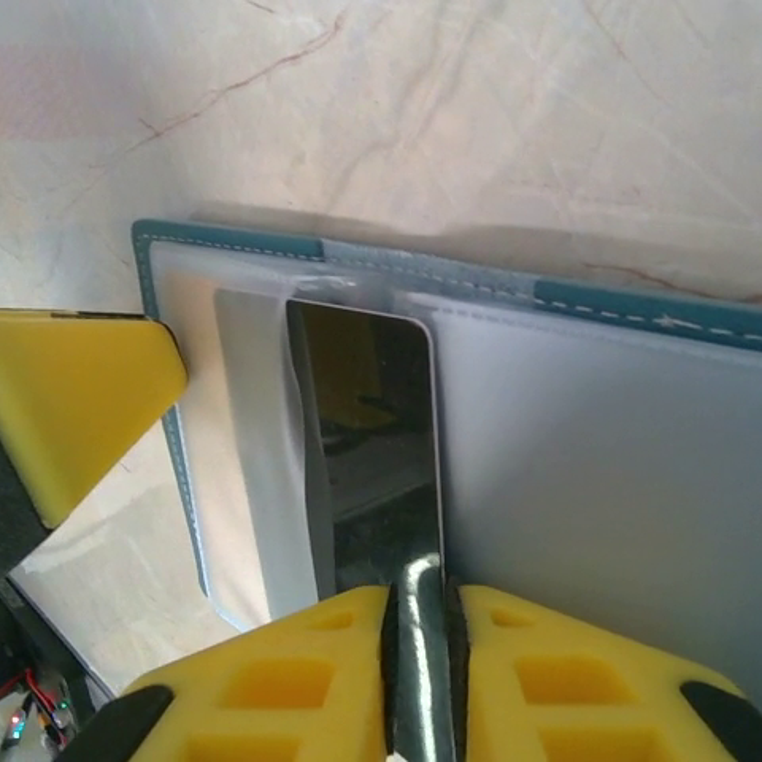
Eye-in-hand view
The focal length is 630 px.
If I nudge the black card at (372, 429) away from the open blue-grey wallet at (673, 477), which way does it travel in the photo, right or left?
Left.
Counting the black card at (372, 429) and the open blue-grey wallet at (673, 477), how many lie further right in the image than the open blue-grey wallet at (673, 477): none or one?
None.
